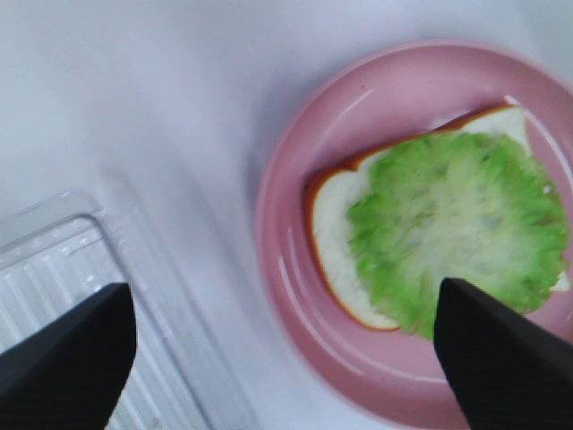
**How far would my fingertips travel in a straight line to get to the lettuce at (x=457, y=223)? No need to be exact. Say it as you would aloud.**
six inches

